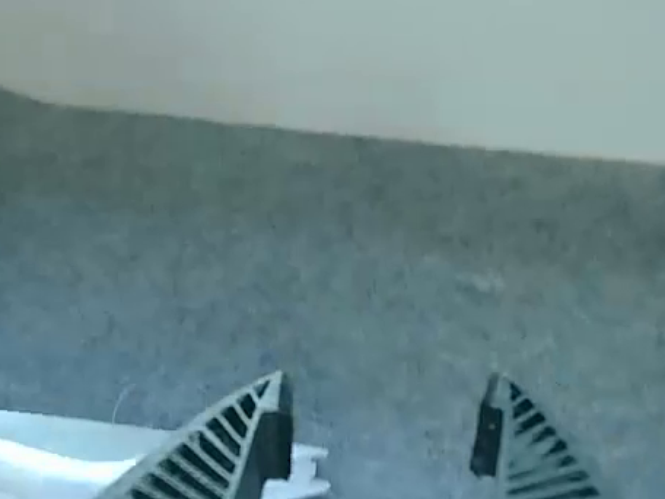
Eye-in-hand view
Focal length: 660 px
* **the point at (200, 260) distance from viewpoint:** 17.2 inches.
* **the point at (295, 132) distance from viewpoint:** 20.3 inches.
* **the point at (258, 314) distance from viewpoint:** 15.5 inches.
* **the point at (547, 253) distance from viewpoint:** 15.3 inches.
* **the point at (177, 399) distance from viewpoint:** 14.3 inches.
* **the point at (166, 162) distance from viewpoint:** 20.5 inches.
